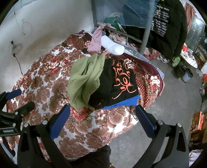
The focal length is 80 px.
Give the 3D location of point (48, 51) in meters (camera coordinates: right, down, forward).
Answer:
(-0.814, -0.469, 0.888)

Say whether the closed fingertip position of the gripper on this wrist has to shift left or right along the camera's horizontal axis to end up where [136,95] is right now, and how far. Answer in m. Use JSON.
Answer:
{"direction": "right", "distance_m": 0.201}

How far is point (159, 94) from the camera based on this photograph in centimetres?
58.8

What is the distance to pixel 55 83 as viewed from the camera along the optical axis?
2.293 feet

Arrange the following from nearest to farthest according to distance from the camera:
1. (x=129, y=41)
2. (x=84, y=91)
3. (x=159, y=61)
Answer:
1. (x=84, y=91)
2. (x=129, y=41)
3. (x=159, y=61)

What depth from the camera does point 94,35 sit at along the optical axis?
90.9 cm

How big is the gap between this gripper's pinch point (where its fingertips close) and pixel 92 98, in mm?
340

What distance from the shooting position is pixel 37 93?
0.639 metres

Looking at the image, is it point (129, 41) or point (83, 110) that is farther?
point (129, 41)

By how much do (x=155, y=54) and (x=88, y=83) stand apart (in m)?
0.977

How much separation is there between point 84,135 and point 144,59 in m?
0.872

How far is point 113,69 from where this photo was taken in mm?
471

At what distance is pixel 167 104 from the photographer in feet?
3.377

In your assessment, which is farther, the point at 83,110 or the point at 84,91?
the point at 83,110

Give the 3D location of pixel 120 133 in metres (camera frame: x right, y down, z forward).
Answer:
(0.117, 0.341, 0.456)

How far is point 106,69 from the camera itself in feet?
1.479

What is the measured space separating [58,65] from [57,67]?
0.119ft

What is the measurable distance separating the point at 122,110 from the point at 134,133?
0.703 meters

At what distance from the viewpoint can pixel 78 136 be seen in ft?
1.398

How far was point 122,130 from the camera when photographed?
18.20 inches

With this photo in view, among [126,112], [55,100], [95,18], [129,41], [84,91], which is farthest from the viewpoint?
[95,18]

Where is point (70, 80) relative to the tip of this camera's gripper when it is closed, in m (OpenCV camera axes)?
(-0.171, -0.051, 0.255)

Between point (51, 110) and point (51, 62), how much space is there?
0.636 metres

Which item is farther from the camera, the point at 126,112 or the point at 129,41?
the point at 129,41

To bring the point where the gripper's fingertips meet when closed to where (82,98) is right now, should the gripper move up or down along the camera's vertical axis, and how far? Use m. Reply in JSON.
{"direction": "down", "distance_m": 0.058}

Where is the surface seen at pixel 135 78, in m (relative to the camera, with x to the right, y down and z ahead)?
(0.229, -0.034, 0.540)

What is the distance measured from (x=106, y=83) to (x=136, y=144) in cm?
103.1
